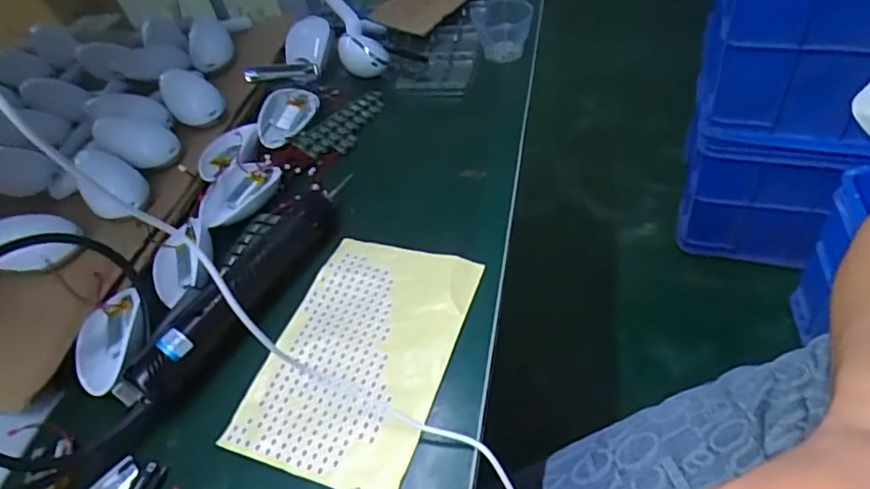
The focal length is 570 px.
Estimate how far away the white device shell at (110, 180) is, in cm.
50.5
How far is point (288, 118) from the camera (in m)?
0.562
